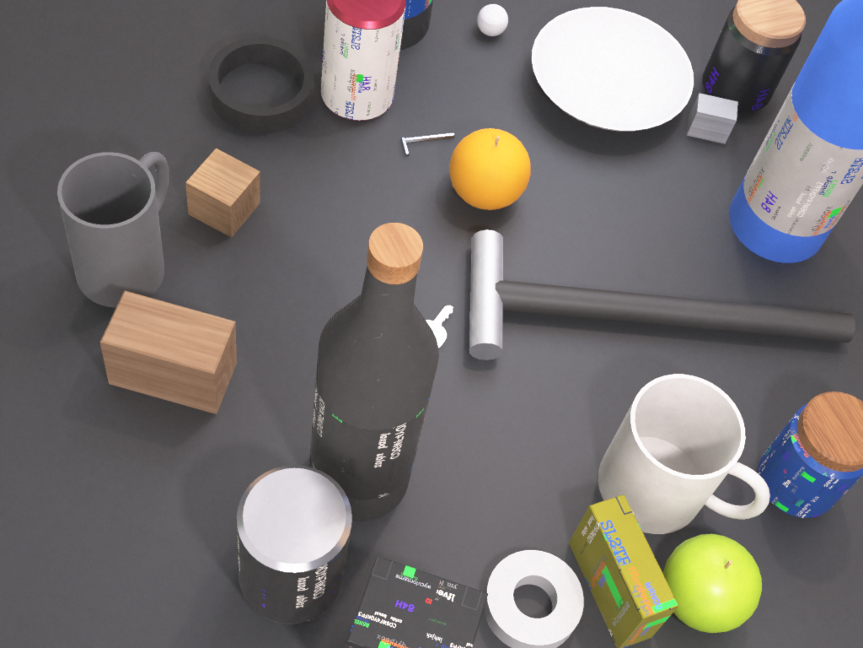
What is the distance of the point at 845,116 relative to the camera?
0.938 metres

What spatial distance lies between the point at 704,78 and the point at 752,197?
6.89 inches

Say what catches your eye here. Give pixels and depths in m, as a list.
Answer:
- mug (684,444): 0.971 m
- block (223,192): 1.009 m

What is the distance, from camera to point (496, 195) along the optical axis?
3.428ft

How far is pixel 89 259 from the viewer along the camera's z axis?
0.938 meters

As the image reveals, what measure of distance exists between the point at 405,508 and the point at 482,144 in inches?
12.37

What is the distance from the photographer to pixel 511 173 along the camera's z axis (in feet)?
3.410

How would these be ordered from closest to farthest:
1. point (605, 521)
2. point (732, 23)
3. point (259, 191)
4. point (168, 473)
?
1. point (605, 521)
2. point (168, 473)
3. point (259, 191)
4. point (732, 23)

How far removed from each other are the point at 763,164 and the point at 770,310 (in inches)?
4.75

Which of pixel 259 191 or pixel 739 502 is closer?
pixel 739 502

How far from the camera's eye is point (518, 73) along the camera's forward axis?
3.854 ft

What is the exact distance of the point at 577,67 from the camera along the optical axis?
3.880 ft

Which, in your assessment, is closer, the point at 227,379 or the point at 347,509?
the point at 347,509

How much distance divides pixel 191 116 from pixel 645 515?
0.525 meters

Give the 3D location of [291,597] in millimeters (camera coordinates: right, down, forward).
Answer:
(-93, 181, 824)

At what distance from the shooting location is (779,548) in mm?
949

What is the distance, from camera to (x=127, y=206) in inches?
38.90

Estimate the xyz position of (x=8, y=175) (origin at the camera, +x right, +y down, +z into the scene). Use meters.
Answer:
(-0.355, -0.124, 1.046)
